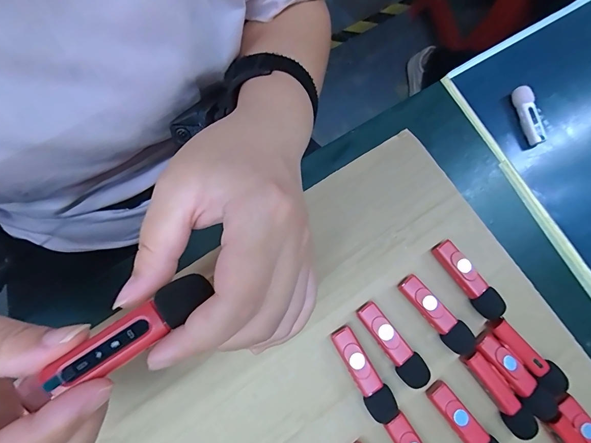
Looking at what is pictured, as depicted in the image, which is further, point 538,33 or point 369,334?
point 538,33

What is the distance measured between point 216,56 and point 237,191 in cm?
15.0

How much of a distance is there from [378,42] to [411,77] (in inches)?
7.73

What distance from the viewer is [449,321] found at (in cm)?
22.9

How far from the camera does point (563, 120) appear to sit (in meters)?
0.34

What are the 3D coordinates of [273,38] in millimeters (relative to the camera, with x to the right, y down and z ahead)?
(-16, -146, 270)

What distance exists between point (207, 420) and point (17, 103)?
22.3cm

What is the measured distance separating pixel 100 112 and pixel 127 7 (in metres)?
0.07

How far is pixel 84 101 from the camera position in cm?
21.6

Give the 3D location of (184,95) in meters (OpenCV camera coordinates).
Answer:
(-0.078, -0.090, 0.248)

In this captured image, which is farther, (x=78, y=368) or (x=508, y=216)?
(x=508, y=216)

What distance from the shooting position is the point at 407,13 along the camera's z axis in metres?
1.13

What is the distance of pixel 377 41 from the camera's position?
1176mm

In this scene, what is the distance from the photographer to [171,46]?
0.696ft

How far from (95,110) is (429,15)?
3.988 feet

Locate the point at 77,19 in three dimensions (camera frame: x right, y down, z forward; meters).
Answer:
(-0.111, -0.104, 0.183)

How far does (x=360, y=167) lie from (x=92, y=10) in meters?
0.20

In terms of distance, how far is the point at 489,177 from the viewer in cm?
33.4

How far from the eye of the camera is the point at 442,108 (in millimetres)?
354

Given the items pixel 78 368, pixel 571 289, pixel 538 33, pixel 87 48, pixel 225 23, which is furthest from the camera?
pixel 538 33

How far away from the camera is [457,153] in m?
0.34

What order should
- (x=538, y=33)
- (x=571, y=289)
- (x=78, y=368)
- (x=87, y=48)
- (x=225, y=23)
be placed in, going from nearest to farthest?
(x=78, y=368) < (x=87, y=48) < (x=225, y=23) < (x=571, y=289) < (x=538, y=33)

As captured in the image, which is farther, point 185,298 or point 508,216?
point 508,216
